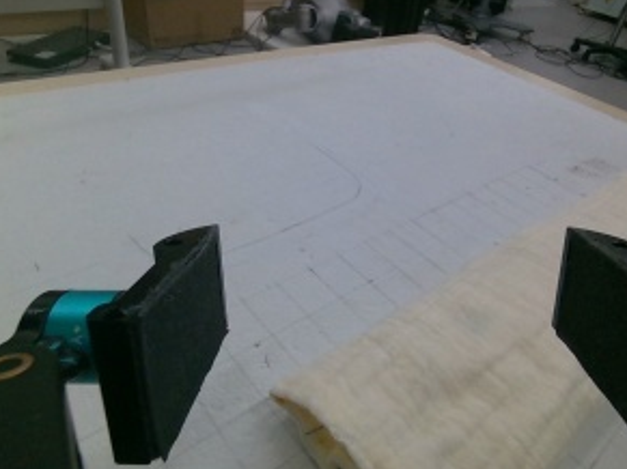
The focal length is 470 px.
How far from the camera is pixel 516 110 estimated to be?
1.496 feet

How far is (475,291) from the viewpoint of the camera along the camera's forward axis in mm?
212

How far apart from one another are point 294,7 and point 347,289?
244.4cm

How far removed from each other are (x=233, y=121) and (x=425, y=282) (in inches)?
7.92

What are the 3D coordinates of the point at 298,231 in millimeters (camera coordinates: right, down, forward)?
(-8, -2, 262)

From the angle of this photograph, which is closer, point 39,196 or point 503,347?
point 503,347

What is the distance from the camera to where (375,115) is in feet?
1.32

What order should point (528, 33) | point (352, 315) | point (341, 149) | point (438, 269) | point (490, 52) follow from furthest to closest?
point (528, 33), point (490, 52), point (341, 149), point (438, 269), point (352, 315)

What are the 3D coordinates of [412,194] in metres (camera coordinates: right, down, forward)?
(0.066, -0.026, 0.306)

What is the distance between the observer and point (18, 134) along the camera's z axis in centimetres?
31.2

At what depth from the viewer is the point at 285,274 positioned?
23.4 centimetres

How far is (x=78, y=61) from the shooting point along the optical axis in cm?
200.0

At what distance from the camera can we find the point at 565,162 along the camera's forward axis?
376 mm

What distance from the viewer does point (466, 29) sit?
10.282ft

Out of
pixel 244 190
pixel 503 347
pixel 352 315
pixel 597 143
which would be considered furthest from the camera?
pixel 597 143

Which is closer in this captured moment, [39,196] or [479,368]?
[479,368]

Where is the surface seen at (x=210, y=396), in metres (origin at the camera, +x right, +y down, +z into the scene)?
(-0.038, 0.061, 0.178)

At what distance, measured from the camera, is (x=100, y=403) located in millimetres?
172

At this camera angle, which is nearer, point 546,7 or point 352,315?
point 352,315

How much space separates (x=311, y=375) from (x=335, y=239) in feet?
0.34

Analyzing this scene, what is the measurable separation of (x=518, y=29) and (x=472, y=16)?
33.8 centimetres

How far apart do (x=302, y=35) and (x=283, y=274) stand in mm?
2438

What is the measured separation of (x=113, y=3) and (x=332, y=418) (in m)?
1.91
